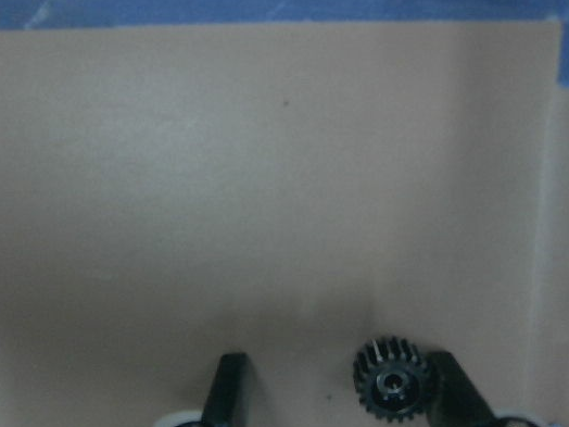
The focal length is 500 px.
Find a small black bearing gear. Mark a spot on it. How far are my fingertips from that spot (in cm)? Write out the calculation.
Where the fingertips would meet: pixel (334, 380), depth ≈ 16.0 cm
Small black bearing gear: pixel (392, 376), depth ≈ 14.6 cm
Forward = object depth − fingertip depth = 14.6 − 16.0 = -1.4 cm
Right of the fingertips ≈ 1.6 cm
Down from the fingertips ≈ -0.6 cm
Distance = √(forward² + right² + down²) = √((-1.4)² + 1.6² + (-0.6)²) = 2.2 cm
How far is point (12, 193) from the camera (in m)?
0.142
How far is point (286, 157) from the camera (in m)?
0.139
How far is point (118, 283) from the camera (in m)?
0.147
